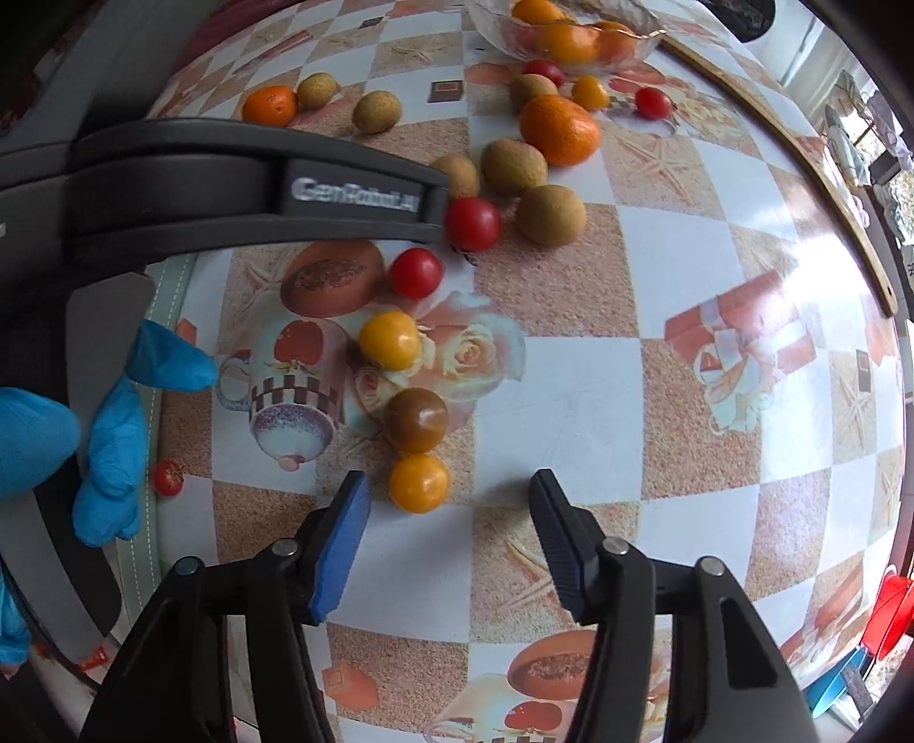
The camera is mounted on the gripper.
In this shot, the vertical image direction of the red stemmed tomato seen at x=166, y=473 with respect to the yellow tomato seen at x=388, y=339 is down.
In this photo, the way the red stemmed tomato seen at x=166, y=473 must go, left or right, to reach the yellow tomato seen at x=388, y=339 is right.
